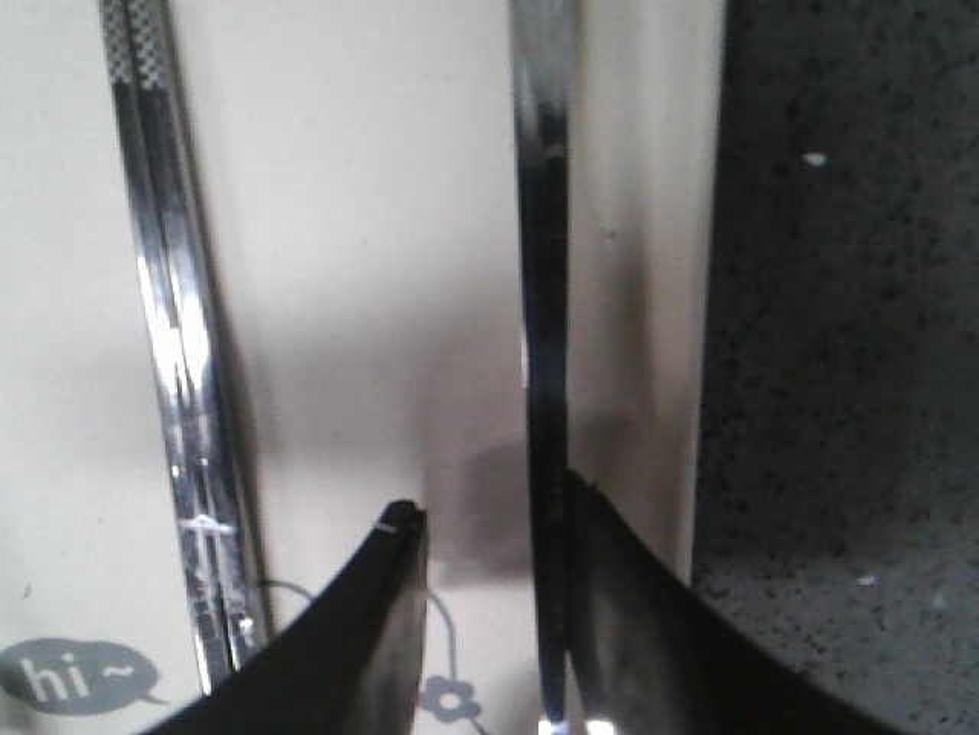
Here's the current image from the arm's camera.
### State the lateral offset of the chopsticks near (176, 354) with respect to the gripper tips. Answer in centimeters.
5.3 cm left

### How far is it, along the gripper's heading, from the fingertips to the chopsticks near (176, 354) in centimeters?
around 1.6 cm

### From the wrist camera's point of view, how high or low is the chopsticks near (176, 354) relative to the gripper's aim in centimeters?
2.7 cm up

